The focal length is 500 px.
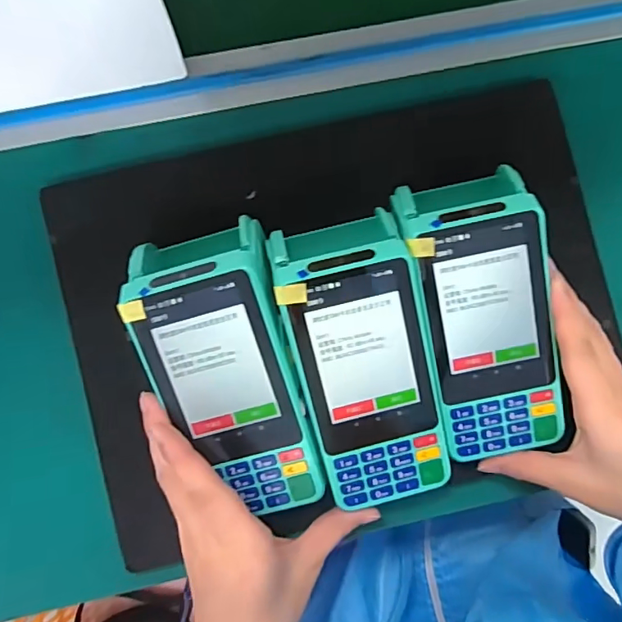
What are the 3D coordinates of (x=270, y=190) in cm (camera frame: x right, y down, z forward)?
(-2.5, -8.1, 35.9)

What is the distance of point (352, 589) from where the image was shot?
37.6 cm

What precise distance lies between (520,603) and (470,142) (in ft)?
1.067

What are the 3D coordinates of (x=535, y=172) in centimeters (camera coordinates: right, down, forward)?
(16.0, -9.7, 35.0)

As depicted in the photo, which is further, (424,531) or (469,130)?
(424,531)

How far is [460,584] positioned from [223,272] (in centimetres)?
33.5

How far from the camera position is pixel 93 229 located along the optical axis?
1.100 feet

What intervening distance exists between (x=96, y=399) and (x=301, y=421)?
141 mm

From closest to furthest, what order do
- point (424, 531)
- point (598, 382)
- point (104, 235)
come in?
point (598, 382), point (104, 235), point (424, 531)

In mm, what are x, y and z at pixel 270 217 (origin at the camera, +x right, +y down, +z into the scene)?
(-25, -64, 363)

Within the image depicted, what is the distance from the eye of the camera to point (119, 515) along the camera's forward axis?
322mm

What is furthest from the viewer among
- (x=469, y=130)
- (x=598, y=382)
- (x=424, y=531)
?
(x=424, y=531)

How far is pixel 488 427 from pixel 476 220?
120 mm

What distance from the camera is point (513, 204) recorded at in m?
0.270

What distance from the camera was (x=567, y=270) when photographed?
0.336 metres

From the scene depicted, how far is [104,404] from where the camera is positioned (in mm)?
336

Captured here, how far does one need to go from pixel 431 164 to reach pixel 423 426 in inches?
7.94

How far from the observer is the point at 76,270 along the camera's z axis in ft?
1.117

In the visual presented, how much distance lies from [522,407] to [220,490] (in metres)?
0.178

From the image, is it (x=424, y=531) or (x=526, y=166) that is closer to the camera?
(x=526, y=166)

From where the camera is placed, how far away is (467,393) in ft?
0.940

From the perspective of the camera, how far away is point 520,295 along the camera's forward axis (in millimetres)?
275

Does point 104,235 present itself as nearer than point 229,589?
No
